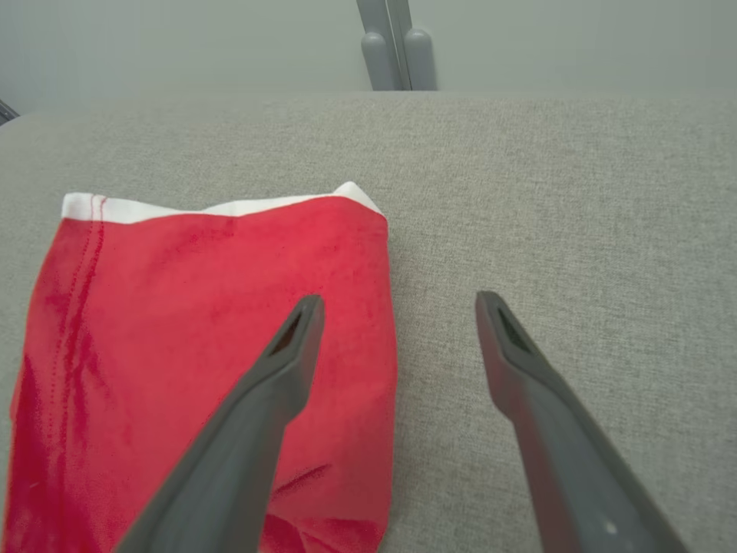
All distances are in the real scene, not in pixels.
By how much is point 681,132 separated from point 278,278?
0.248 metres

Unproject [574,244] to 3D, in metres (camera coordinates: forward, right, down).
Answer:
(0.190, 0.107, -0.016)

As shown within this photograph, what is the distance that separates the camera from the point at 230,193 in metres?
0.271

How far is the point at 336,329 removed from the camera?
5.85 inches

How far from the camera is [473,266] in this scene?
19.7 centimetres

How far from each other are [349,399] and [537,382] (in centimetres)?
7.8

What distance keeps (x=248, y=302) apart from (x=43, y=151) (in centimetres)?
39.0

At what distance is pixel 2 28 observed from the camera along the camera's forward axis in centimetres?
74.1

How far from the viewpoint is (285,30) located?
0.600m

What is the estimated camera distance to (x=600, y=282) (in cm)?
17.8

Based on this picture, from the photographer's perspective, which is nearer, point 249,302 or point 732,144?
point 249,302

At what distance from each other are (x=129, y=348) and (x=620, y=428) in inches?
7.93

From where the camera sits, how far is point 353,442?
0.133m

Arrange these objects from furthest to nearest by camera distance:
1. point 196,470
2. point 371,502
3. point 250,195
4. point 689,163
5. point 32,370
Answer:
point 250,195 → point 689,163 → point 32,370 → point 371,502 → point 196,470

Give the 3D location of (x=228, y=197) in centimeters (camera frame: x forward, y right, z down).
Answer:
(27.0, -9.7, -5.5)

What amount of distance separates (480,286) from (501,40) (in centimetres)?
48.4

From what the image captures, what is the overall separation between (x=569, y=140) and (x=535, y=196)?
5.3 centimetres

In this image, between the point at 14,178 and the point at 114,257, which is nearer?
the point at 114,257

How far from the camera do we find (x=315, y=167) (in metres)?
0.265

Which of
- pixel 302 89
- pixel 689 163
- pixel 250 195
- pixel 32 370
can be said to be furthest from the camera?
pixel 302 89

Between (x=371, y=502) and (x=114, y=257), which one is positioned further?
(x=114, y=257)

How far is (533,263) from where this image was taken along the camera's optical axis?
7.48 inches

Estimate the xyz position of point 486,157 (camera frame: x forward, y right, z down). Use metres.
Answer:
(0.235, 0.075, -0.075)
